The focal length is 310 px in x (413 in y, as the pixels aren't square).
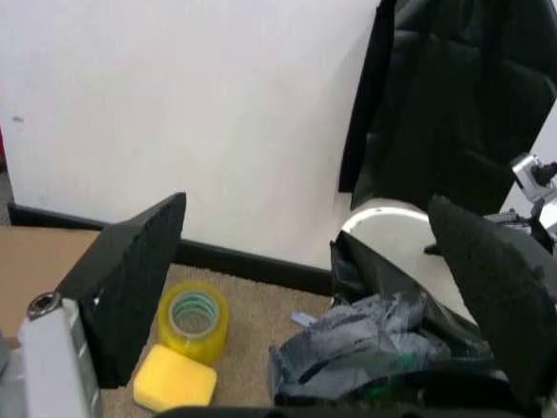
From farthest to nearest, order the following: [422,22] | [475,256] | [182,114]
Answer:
[182,114], [422,22], [475,256]

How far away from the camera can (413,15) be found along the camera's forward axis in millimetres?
445

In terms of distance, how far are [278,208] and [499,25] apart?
43.6 cm

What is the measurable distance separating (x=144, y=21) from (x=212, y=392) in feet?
1.527

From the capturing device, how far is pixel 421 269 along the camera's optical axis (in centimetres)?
45.9

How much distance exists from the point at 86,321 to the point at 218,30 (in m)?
0.505

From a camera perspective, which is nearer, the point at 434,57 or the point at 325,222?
the point at 434,57

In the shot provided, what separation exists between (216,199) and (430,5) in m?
0.448

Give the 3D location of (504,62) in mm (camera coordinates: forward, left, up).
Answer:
(474, -357, 174)

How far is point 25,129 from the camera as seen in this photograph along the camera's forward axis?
1.876 ft

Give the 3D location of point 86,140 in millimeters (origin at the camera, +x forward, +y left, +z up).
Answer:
(580, 363, 98)

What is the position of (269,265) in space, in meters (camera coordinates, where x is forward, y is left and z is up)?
(0.681, 0.018, -0.094)

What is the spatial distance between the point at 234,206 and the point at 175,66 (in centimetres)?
22.8

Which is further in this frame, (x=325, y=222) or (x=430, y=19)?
(x=325, y=222)

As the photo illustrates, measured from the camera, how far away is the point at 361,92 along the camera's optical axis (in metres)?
0.533

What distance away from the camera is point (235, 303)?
64.1cm

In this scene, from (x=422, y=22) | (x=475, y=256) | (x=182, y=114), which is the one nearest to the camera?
(x=475, y=256)

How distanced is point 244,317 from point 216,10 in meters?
0.428

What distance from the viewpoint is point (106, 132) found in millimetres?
574

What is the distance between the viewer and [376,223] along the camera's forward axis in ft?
1.417

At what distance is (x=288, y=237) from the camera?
66.5 cm

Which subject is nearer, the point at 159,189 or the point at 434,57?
the point at 434,57

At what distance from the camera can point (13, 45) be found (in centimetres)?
51.7
